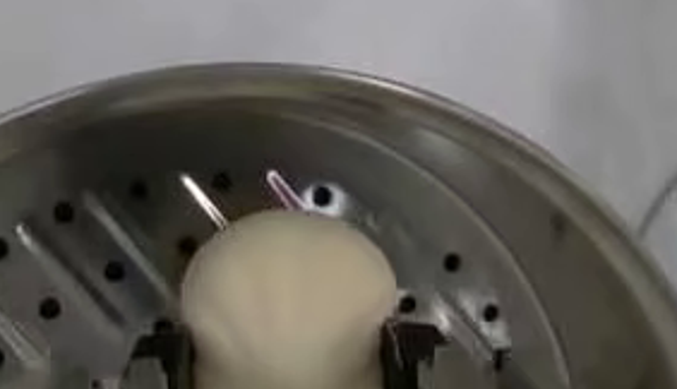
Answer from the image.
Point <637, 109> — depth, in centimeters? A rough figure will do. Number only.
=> 50
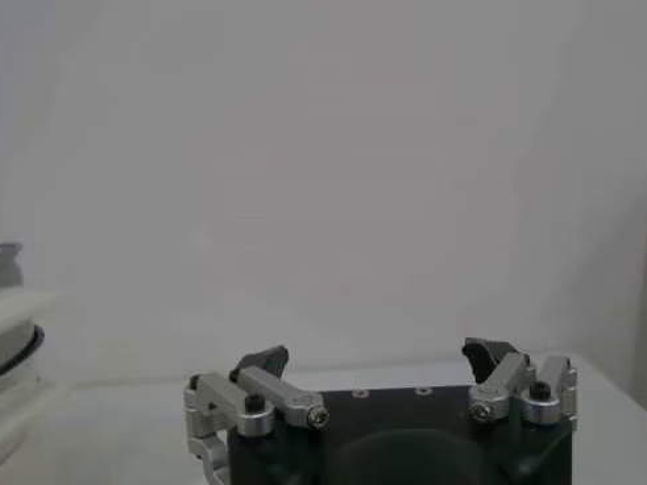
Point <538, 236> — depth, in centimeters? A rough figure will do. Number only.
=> 51
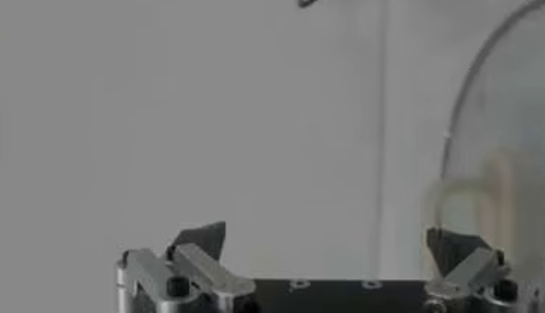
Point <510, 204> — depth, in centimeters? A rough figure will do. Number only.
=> 29
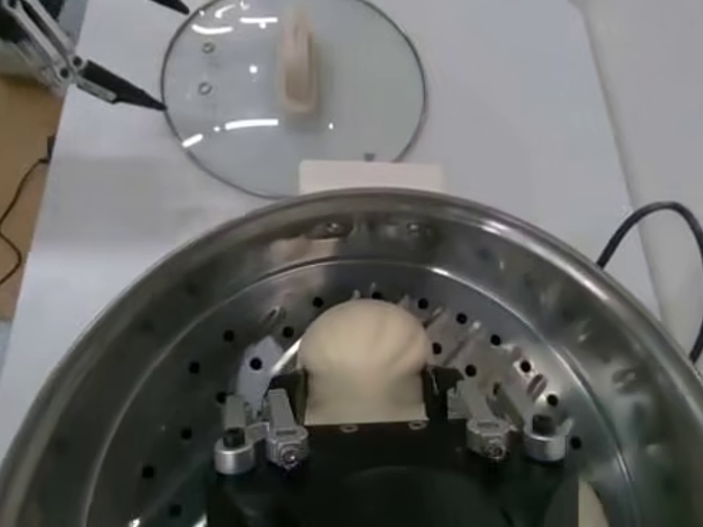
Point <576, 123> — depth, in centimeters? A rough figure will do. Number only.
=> 53
